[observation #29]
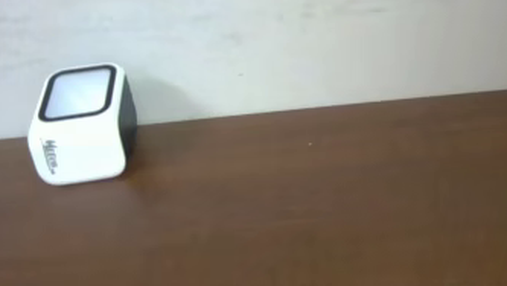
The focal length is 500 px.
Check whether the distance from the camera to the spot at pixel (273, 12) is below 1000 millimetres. Yep.
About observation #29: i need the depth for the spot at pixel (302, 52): 601 millimetres.
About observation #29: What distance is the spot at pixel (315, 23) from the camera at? 583 millimetres.
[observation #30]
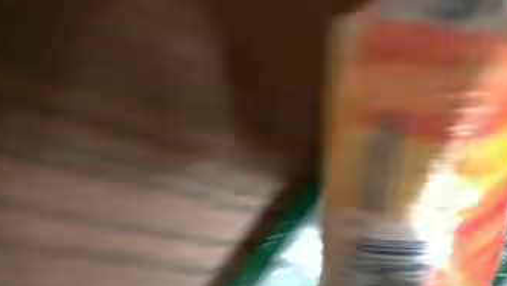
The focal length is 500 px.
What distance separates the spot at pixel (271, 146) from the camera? 115 millimetres.
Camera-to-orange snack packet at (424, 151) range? 76 millimetres.
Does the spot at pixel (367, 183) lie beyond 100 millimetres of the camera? Nope.
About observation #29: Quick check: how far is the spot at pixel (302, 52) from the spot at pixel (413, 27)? 136 millimetres.
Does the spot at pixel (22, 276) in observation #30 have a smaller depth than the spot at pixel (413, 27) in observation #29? Yep.
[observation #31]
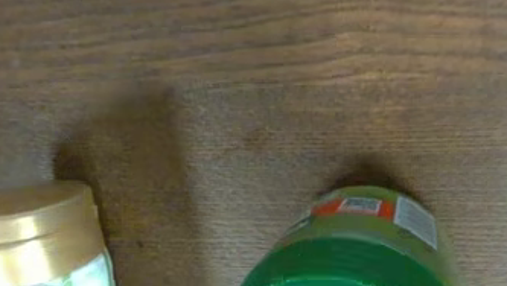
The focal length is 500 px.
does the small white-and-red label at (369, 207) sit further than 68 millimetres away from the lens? Yep.
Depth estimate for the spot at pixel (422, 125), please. 173 millimetres.
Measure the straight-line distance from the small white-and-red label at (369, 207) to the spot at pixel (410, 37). 64 millimetres.
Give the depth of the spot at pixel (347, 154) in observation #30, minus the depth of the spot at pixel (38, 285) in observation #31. -100 millimetres.
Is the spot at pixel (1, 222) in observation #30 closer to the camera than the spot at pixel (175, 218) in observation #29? Yep.
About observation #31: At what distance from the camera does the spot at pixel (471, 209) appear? 172 millimetres.
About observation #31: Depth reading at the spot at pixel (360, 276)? 108 millimetres.
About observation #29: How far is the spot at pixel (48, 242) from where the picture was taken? 456 millimetres.
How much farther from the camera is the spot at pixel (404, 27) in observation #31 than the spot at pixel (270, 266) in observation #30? 47 millimetres.
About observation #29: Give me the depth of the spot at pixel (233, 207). 455 millimetres.
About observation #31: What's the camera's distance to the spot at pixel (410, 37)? 170 millimetres.
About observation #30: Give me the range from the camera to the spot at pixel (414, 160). 77 millimetres.
